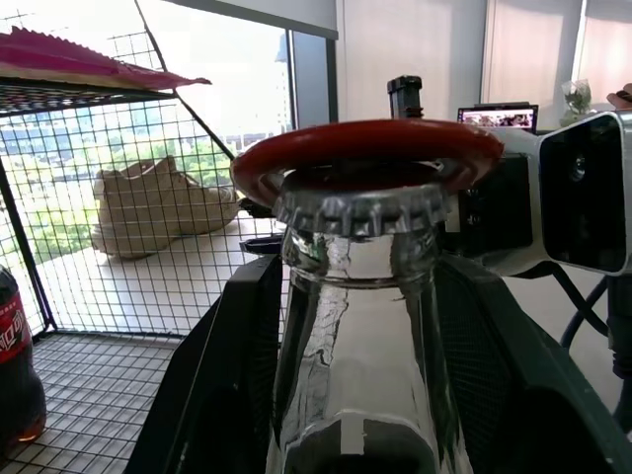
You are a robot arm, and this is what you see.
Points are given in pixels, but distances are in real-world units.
straight-line distance pixel [317, 273] to pixel [139, 173]: 22 inches
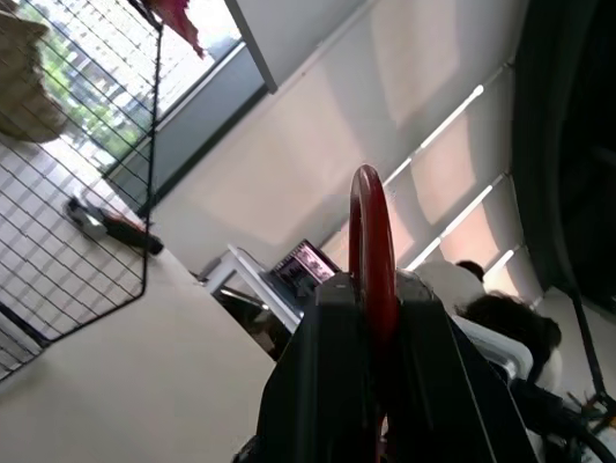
straight-line distance pixel [131, 233] to pixel [39, 112]: 7 inches
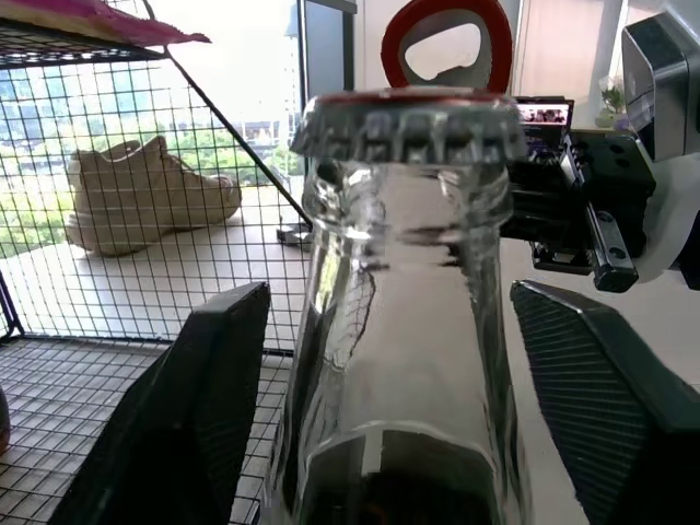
straight-line distance pixel [76, 197] to pixel [666, 174]: 21 inches
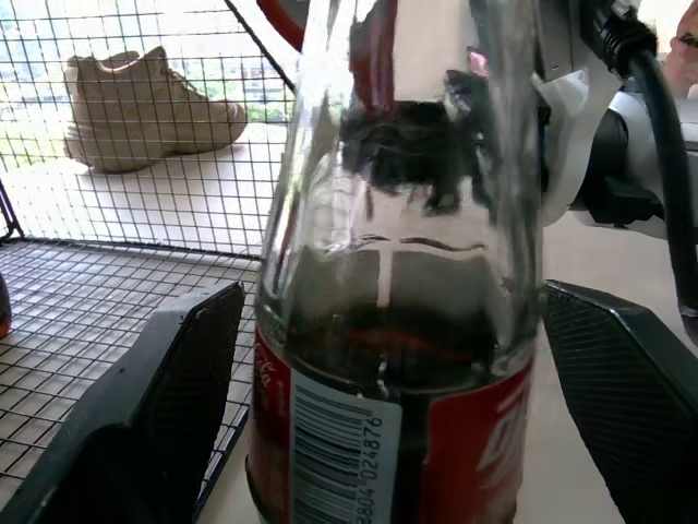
straight-line distance pixel [584, 373] to pixel [653, 115]: 3 inches
